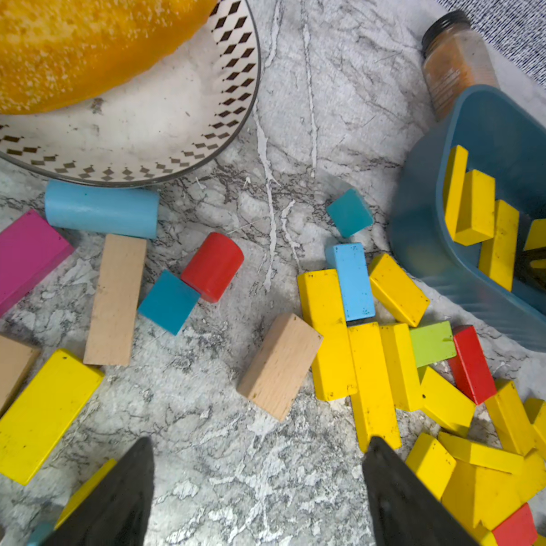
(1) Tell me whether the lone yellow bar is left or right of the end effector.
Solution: Left.
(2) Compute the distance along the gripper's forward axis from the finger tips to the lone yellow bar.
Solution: About 5.3cm.
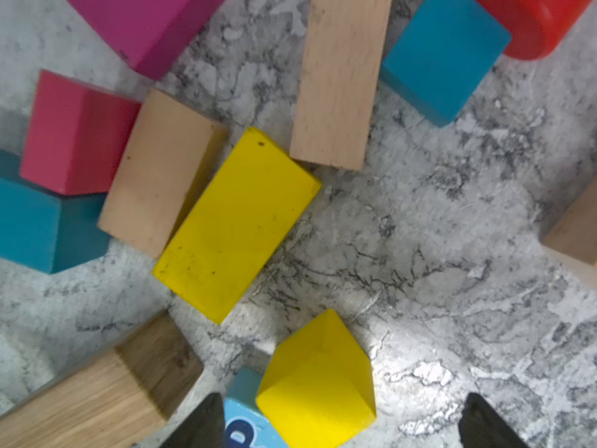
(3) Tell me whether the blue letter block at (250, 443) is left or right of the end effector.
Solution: Left.
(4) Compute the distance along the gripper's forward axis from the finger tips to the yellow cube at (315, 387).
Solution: About 0.7cm.
